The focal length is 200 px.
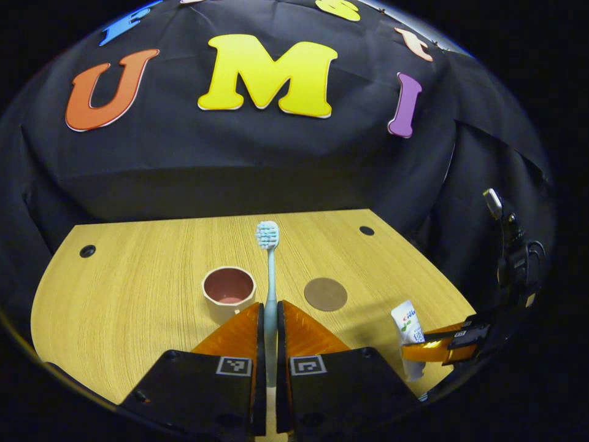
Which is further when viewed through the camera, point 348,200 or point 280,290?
point 348,200

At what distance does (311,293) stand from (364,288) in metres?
0.140

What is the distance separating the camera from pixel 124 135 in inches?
12.27

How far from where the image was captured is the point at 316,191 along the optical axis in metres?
0.635

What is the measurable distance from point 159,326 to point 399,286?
1.894 ft

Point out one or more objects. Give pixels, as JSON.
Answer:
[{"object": "toothbrush", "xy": [271, 282]}]

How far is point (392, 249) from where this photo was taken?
59.9 centimetres

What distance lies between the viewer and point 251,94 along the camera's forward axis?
397 mm

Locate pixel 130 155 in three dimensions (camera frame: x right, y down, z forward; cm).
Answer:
(-41.4, -19.9, 34.8)

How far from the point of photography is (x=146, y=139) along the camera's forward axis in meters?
0.350

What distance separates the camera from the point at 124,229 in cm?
42.8

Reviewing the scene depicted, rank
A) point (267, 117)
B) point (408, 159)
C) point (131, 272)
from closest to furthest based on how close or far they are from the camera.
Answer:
1. point (131, 272)
2. point (267, 117)
3. point (408, 159)

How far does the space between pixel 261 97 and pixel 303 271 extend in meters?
0.509

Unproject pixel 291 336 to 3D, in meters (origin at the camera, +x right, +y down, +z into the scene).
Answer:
(0.000, 0.071, 0.090)

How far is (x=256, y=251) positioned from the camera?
1.628 feet

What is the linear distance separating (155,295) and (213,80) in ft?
1.940

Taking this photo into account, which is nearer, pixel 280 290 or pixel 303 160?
pixel 280 290

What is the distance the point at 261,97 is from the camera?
0.410m
